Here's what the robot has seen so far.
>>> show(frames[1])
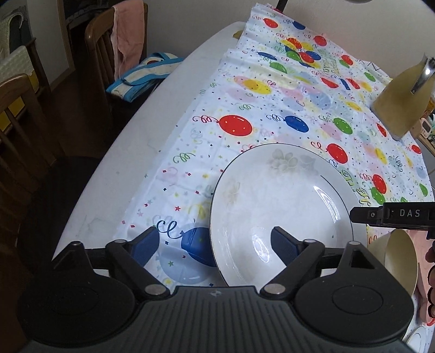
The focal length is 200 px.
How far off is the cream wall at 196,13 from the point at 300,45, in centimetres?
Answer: 46.5
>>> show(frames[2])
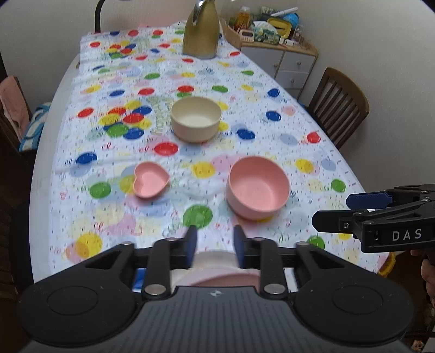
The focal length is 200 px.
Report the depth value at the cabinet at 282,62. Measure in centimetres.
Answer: 98.0
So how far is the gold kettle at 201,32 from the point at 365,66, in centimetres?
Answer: 87.3
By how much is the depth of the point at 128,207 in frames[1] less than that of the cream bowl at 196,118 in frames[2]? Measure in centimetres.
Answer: 26.3
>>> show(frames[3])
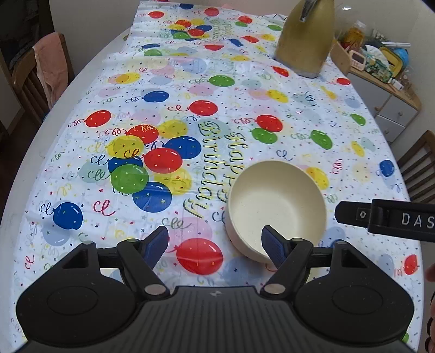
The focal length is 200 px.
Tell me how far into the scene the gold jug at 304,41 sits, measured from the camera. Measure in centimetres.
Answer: 36.7
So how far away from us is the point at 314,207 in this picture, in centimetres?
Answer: 21.0
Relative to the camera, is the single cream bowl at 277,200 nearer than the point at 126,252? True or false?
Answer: false
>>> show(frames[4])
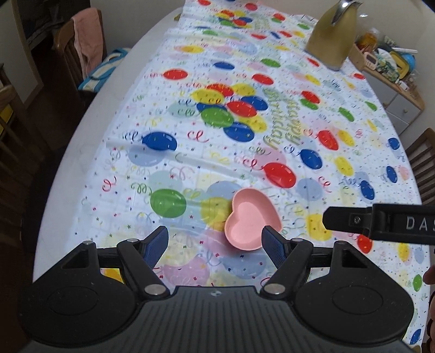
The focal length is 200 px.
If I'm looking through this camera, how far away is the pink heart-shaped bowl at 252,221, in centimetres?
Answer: 24.3
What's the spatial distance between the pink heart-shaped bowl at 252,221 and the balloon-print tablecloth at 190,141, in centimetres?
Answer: 14.0
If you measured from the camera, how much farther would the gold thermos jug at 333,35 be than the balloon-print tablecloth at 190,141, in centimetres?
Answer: 11.8
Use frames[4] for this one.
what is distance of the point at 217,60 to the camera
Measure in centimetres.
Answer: 39.9
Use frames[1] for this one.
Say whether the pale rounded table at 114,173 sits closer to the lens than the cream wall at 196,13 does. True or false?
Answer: true
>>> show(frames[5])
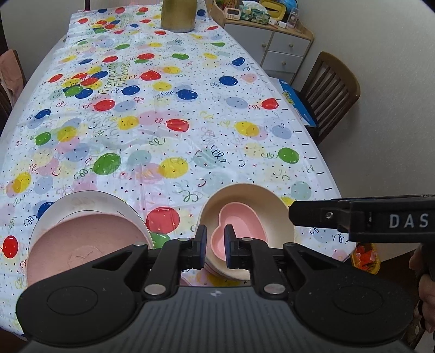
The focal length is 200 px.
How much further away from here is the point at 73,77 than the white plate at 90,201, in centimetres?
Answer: 16.8
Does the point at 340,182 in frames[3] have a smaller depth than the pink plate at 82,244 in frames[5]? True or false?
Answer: false
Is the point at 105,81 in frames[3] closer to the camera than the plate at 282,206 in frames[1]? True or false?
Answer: false
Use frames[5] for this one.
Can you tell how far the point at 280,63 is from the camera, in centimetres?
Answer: 104.2
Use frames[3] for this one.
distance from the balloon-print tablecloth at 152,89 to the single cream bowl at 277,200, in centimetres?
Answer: 29.3
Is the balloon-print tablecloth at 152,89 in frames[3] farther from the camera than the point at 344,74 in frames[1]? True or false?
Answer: false
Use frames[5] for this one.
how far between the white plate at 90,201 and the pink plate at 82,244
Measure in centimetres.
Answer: 6.4
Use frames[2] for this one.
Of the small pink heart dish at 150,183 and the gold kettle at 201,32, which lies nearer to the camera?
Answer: small pink heart dish
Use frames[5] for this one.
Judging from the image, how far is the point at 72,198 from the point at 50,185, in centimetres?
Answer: 9.0
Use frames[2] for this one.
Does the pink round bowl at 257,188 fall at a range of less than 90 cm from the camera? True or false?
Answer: true
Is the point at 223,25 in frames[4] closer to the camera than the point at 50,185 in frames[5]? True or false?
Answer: false
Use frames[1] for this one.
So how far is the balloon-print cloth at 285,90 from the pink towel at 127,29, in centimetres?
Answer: 68.1
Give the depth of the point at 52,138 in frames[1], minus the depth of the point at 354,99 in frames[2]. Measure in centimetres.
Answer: -35.5
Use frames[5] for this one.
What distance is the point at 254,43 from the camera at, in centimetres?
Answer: 88.2
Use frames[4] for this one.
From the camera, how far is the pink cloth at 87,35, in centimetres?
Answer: 60.1
